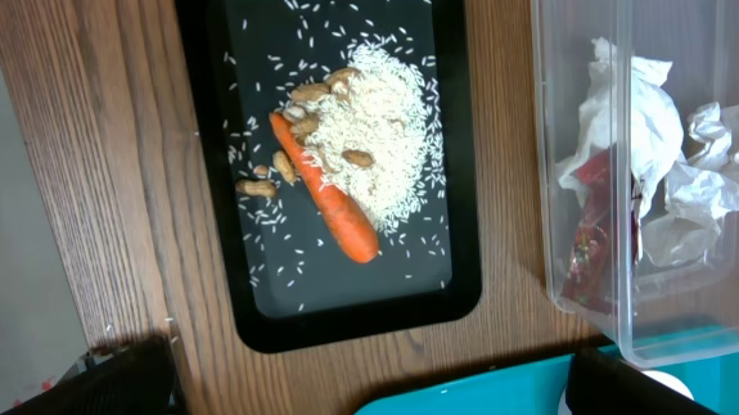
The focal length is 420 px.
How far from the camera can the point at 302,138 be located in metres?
0.297

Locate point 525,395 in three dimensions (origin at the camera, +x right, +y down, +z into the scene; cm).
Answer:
(14.8, 17.8, 38.9)

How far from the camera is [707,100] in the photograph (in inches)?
14.41

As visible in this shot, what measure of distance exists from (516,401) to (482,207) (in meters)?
0.193

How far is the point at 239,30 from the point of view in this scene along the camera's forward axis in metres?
0.297

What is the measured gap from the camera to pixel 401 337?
359 millimetres

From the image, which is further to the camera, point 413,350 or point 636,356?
point 413,350

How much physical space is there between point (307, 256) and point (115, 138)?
0.162 m

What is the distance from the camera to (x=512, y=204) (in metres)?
0.356

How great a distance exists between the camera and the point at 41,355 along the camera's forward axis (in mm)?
306

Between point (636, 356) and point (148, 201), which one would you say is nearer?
point (636, 356)

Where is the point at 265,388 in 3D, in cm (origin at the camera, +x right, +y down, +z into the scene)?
(-8.7, 15.2, 34.6)

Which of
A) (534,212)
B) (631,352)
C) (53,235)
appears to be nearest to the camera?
(631,352)

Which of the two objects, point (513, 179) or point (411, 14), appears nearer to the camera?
point (411, 14)

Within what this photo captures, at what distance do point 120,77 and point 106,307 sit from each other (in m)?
0.170

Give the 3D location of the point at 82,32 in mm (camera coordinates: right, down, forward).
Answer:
(-192, -117, 281)

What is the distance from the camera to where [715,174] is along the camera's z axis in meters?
0.319

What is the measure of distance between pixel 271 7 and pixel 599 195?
0.272 m

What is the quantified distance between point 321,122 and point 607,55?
0.693ft

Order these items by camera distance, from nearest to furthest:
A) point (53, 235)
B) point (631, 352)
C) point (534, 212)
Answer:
point (631, 352), point (53, 235), point (534, 212)

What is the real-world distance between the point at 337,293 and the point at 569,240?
198 millimetres

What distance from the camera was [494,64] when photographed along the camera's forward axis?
333mm

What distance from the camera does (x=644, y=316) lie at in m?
0.383
